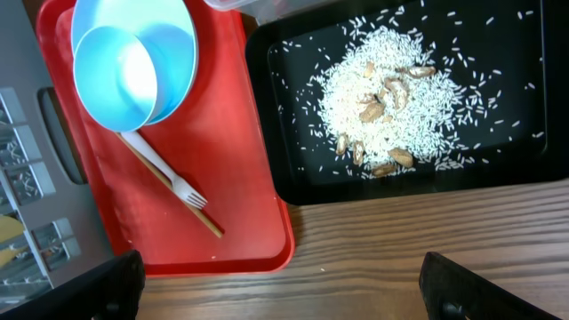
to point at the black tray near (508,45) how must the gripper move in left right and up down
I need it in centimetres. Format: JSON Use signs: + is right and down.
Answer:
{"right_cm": 20.0, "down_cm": -5.8}
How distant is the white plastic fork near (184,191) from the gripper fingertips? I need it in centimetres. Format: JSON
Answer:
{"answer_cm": 31.8}
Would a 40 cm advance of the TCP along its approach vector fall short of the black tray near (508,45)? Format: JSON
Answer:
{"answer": false}
